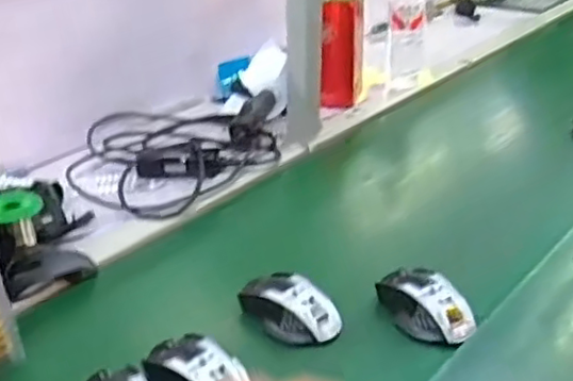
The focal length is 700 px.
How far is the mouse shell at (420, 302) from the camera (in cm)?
73.2
